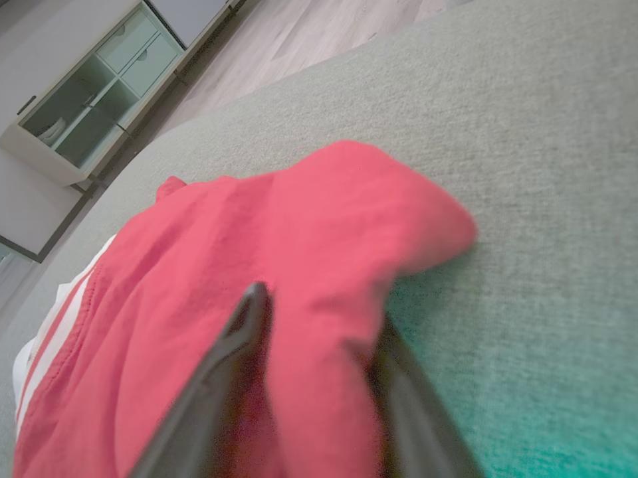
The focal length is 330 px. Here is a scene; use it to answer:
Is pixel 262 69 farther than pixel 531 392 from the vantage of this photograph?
Yes

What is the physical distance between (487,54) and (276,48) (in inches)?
67.98

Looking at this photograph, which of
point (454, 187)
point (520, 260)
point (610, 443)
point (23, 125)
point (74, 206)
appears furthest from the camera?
point (74, 206)

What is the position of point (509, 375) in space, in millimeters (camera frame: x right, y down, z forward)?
(45, 32, 75)

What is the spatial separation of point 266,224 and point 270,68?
159.1 centimetres

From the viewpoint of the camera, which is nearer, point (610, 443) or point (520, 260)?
point (610, 443)

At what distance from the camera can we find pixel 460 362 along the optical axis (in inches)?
3.23

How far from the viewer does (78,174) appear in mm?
1585

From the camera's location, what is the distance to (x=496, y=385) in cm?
7.5

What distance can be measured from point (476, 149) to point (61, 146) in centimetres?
203.3

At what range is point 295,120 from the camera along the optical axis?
217mm

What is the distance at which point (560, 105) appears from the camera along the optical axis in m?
0.113

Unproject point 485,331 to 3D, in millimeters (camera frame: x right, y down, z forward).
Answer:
(43, 24, 84)

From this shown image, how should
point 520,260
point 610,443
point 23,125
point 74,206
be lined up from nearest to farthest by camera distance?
point 610,443 → point 520,260 → point 23,125 → point 74,206

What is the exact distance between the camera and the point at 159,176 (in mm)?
308

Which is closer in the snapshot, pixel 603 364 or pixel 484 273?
pixel 603 364

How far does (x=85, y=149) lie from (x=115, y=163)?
0.242m

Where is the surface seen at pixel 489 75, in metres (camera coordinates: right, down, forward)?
(0.071, -0.068, 0.143)

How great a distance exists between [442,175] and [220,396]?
3.98 inches

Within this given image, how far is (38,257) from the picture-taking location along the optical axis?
5.500ft

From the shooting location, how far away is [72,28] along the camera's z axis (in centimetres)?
176.7

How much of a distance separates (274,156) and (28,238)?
6.855 feet

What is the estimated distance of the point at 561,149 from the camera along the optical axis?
0.103 metres
